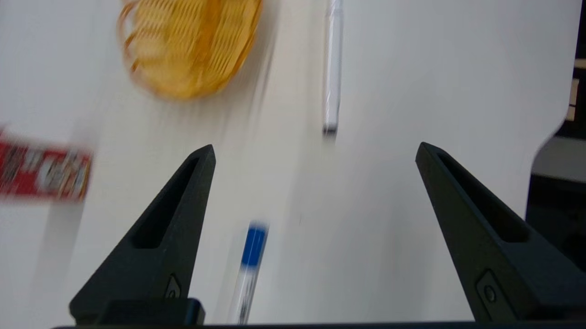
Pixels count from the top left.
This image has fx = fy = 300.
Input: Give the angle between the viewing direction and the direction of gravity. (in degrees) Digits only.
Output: 9
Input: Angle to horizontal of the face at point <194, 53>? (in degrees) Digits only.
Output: 14
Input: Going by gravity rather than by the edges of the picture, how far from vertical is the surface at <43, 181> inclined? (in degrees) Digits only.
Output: 2
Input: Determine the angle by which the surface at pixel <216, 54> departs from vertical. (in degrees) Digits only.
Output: 81
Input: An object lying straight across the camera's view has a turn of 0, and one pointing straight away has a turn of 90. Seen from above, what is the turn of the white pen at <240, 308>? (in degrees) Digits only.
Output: 77
